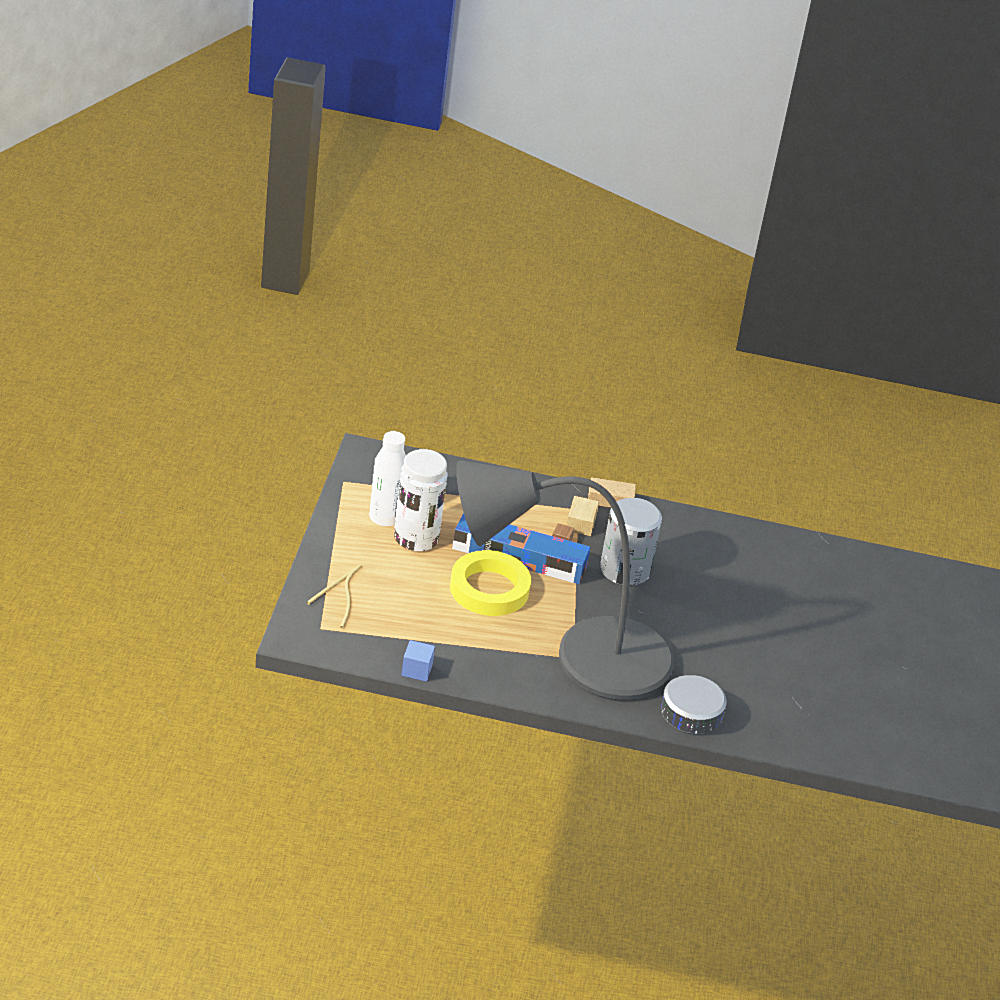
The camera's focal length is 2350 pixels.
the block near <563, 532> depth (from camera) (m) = 3.42
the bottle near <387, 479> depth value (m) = 3.36
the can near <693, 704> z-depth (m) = 3.15
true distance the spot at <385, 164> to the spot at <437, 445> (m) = 1.13
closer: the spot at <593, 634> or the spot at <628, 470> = spot at <593, 634>
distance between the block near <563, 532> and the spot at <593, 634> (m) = 0.22
